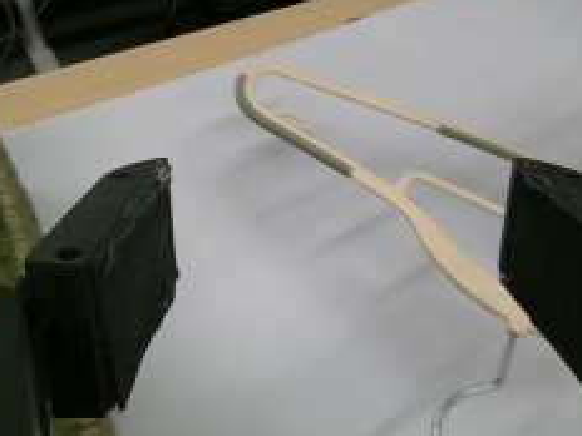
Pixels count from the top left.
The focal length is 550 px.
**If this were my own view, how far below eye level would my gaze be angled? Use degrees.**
47

